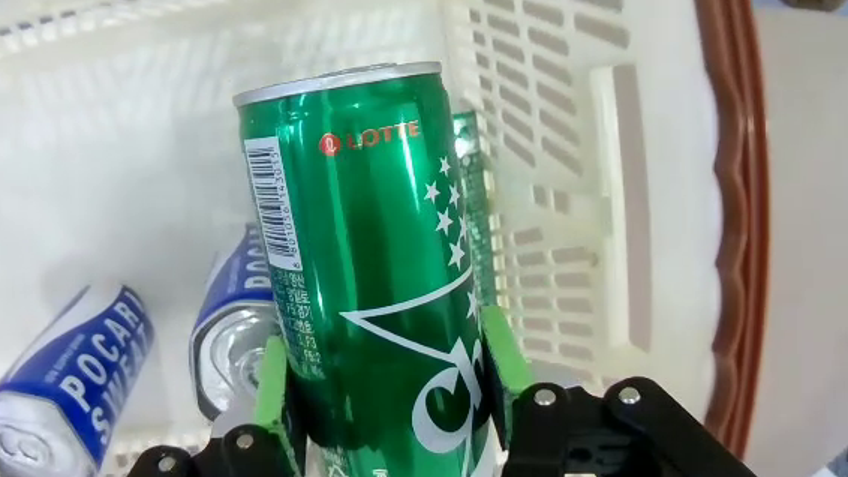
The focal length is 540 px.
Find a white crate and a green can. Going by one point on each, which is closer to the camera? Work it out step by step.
White crate: pixel (641, 192), depth ≈ 16.3 cm
Green can: pixel (372, 284), depth ≈ 10.8 cm
Depths: 10.8 < 16.3
Closer to the camera: green can
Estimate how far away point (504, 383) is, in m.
0.109
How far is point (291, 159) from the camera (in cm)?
10.7
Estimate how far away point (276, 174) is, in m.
0.110
